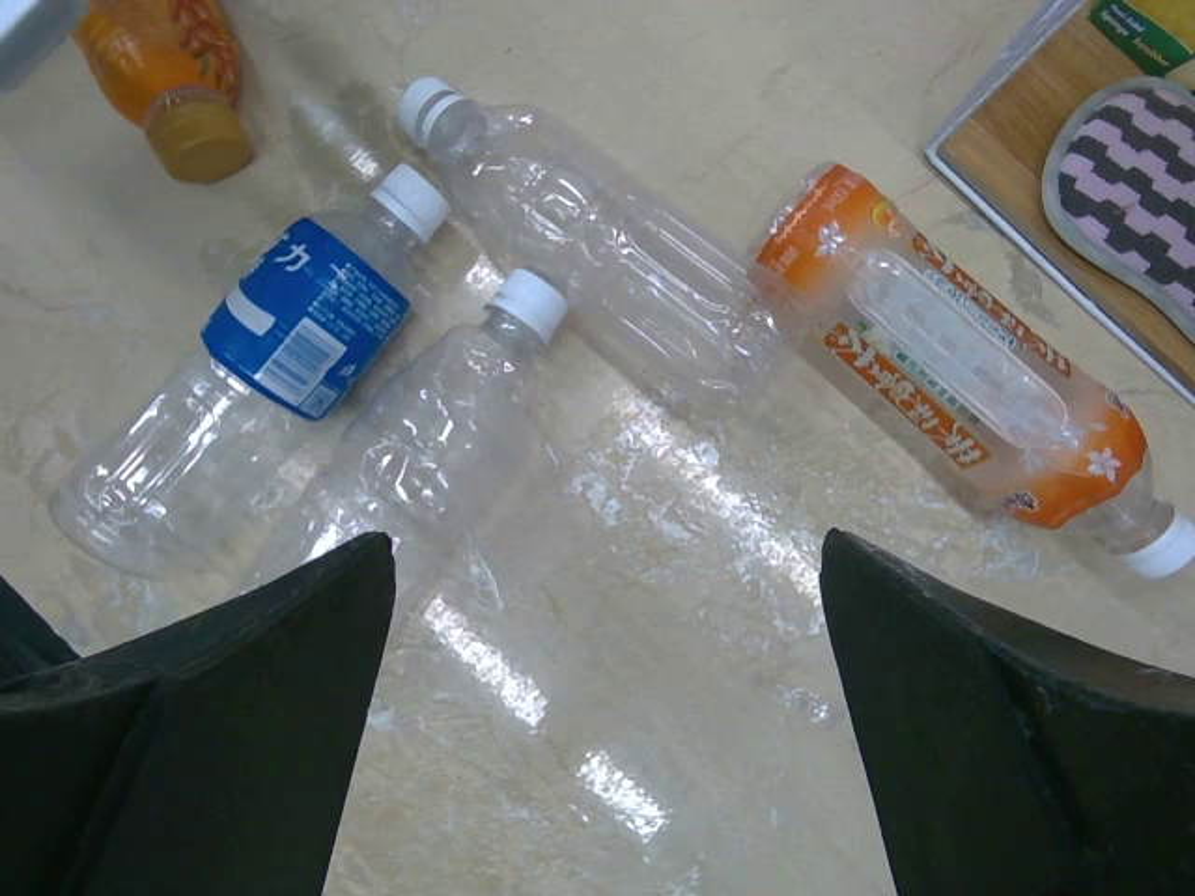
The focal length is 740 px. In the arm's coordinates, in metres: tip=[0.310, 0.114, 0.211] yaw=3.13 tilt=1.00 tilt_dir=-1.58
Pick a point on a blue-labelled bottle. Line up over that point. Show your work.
Blue-labelled bottle: at (245, 383)
Where the gripper would land: (614, 548)
Offset right in the image ≈ -0.151 m
Offset up in the image ≈ 0.067 m
Image right, in the arm's axes = (cos(yaw), sin(yaw)) = (cos(3.13), sin(3.13)) = (-1.000, 0.012)
Image up, in the arm's axes = (-sin(yaw), cos(yaw)) = (-0.012, -1.000)
Move = offset right × image right + offset up × image up = -0.151 × (-1.000, 0.012) + 0.067 × (-0.012, -1.000) = (0.150, -0.069) m
New position = tip + move = (0.310, 0.114) + (0.150, -0.069) = (0.460, 0.045) m
Distance to move = √(0.150² + (-0.069)²) = 0.165 m
Lined up before moving (within 0.02 m)? 0.165 ≥ 0.02, so no
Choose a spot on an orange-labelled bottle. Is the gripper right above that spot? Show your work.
Orange-labelled bottle: at (953, 383)
Where the gripper would land: (614, 548)
Offset right in the image ≈ 0.136 m
Offset up in the image ≈ 0.066 m
Image right, in the arm's axes = (cos(yaw), sin(yaw)) = (cos(3.13), sin(3.13)) = (-1.000, 0.012)
Image up, in the arm's axes = (-sin(yaw), cos(yaw)) = (-0.012, -1.000)
Move = offset right × image right + offset up × image up = 0.136 × (-1.000, 0.012) + 0.066 × (-0.012, -1.000) = (-0.137, -0.064) m
New position = tip + move = (0.310, 0.114) + (-0.137, -0.064) = (0.173, 0.050) m
Distance to move = √((-0.137)² + (-0.064)²) = 0.151 m
Lined up (within 0.02 m)? 0.151 ≥ 0.02, so no
